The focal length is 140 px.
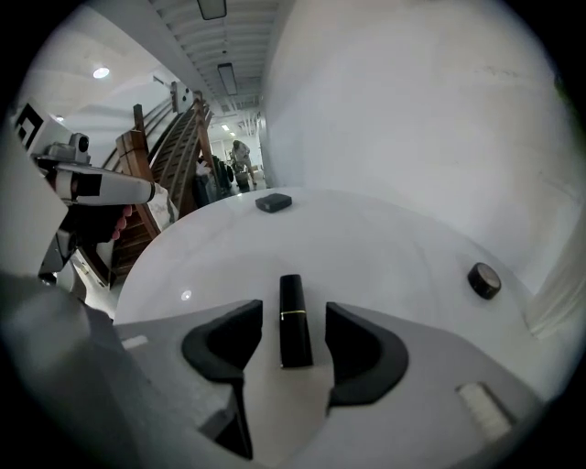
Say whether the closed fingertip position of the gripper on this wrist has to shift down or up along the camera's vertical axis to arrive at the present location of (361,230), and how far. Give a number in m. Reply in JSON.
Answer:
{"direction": "up", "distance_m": 0.059}

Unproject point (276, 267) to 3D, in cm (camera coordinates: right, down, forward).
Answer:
(-2.2, 3.9, 16.2)

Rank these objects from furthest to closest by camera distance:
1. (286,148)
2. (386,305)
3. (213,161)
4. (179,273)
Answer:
(213,161)
(286,148)
(179,273)
(386,305)

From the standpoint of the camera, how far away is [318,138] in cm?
66.9

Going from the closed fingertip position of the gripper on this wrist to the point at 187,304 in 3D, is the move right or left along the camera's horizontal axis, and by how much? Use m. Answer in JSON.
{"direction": "left", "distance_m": 0.111}

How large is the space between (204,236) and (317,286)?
0.733ft

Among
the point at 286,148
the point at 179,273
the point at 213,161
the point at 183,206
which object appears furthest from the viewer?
the point at 213,161

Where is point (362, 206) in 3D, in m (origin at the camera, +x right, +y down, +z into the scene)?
(0.151, -0.063, 0.290)

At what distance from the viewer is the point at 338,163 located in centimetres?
56.0

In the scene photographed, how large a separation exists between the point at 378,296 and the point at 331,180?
0.64 meters

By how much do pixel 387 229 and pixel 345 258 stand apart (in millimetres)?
111

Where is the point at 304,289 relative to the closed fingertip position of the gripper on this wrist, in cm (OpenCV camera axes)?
(1.6, 0.2, 2.7)

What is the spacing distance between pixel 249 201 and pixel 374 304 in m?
0.36

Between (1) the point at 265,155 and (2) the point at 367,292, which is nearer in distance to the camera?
(2) the point at 367,292

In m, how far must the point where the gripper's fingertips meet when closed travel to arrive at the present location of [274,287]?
0.03

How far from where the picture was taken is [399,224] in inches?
8.49

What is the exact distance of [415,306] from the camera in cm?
9.8

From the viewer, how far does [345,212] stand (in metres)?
0.27

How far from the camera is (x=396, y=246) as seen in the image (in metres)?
0.17

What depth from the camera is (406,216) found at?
0.24 m

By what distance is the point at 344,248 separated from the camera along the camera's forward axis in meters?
0.18

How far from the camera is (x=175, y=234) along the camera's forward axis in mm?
257

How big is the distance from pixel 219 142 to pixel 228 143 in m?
0.30

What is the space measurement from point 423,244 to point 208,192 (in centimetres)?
260.7

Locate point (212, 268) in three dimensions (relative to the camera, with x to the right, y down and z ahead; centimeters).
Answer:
(-10.9, 4.6, 16.4)

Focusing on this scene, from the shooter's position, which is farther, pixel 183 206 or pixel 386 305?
pixel 183 206

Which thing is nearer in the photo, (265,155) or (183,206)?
(183,206)
